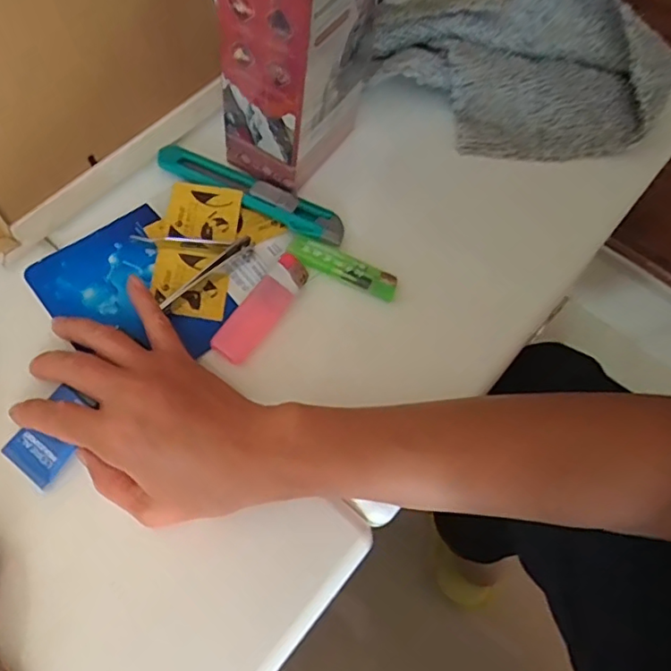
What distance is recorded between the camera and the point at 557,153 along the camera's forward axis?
1.518 ft

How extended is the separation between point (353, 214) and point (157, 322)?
0.318m

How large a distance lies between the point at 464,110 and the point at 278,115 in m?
0.175

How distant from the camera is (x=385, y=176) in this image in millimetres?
545

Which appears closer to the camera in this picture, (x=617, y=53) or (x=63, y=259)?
(x=63, y=259)

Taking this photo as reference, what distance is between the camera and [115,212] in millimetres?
405

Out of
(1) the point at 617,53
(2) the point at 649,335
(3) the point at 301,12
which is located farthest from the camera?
(2) the point at 649,335

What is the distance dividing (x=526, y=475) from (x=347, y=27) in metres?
0.277

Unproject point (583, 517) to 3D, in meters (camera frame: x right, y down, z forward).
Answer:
(0.136, 0.101, 0.342)

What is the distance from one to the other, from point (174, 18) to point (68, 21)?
76mm

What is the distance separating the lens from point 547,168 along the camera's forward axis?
1.556 ft

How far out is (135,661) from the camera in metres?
0.292

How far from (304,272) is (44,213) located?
0.181 metres

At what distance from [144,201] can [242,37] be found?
0.444 feet

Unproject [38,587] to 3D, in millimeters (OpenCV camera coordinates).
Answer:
(-159, 134, 297)

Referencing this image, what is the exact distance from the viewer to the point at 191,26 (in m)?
0.396

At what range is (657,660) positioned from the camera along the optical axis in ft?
1.495

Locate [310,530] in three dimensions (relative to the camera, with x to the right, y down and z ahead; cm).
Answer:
(-1.5, 11.0, 32.9)

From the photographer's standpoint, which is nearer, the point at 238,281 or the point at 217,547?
the point at 217,547

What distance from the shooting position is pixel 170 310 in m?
0.367

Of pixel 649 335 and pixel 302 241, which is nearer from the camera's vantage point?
pixel 302 241

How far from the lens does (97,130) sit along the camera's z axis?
383 mm

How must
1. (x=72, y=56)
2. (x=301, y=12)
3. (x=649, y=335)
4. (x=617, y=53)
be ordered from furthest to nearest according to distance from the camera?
(x=649, y=335) > (x=617, y=53) > (x=72, y=56) > (x=301, y=12)
